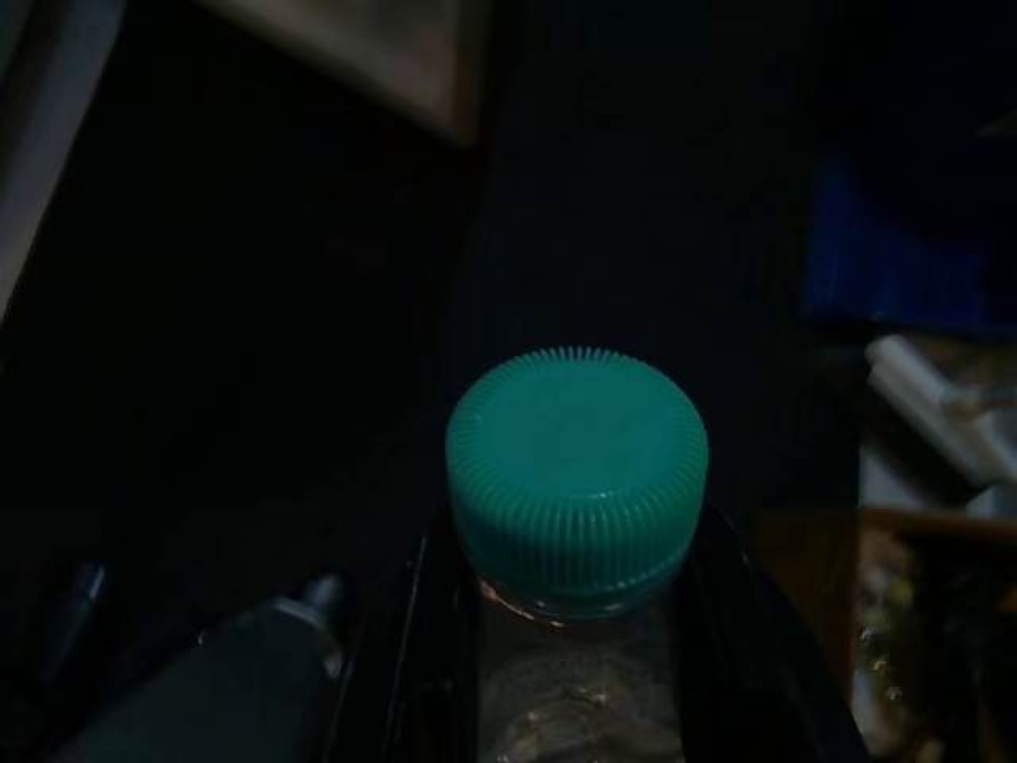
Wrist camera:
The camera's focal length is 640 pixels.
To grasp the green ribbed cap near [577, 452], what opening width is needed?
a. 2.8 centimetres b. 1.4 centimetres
a
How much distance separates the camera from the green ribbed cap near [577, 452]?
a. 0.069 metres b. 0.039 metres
a
